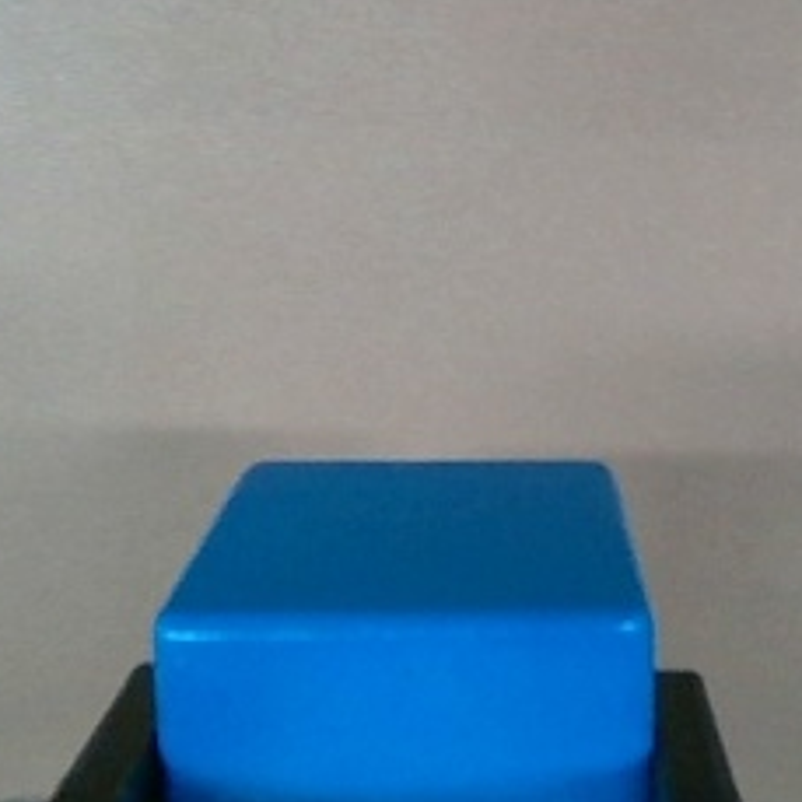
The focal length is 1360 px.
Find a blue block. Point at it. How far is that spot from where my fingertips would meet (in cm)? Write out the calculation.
Where the fingertips would meet: at (427, 747), depth ≈ 16.4 cm
Blue block: at (404, 649), depth ≈ 12.9 cm
Forward = object depth - fingertip depth = 12.9 - 16.4 = -3.5 cm
Right of the fingertips ≈ 0.0 cm
Down from the fingertips ≈ -2.2 cm
Distance = sqrt(forward^2 + right^2 + down^2) = sqrt((-3.5)^2 + 0.0^2 + (-2.2)^2) = 4.1 cm
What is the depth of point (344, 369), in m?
0.26
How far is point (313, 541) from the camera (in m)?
0.15
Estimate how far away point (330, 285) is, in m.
0.26
